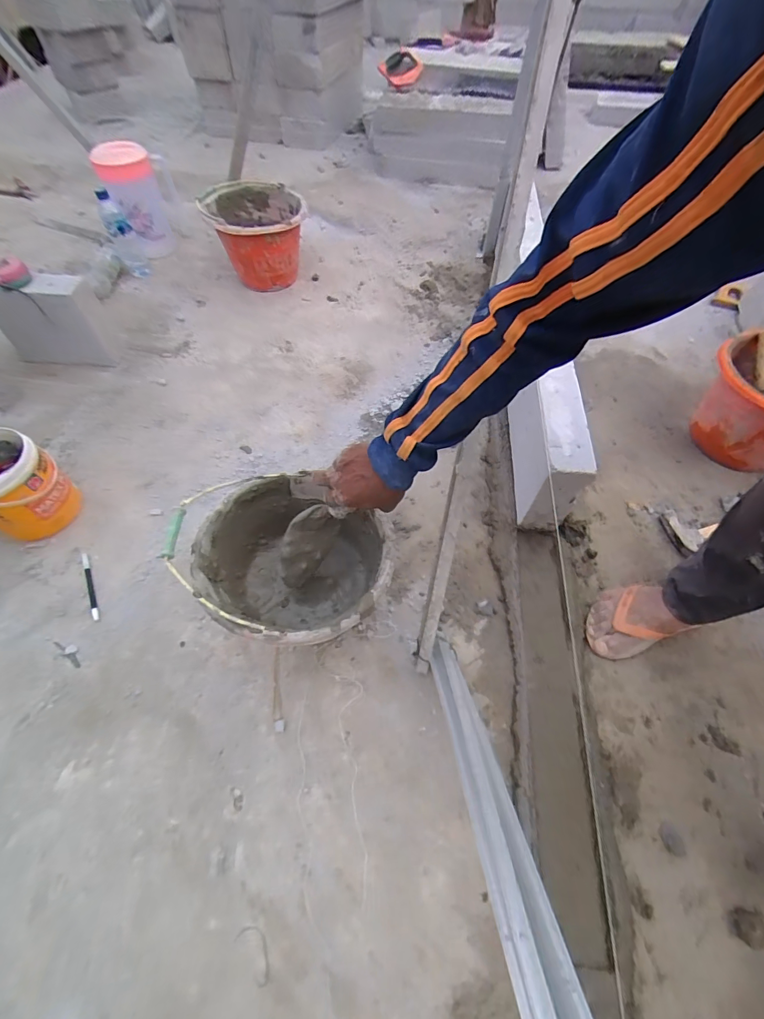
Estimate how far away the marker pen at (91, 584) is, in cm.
75.7
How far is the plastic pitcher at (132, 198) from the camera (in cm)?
124.1
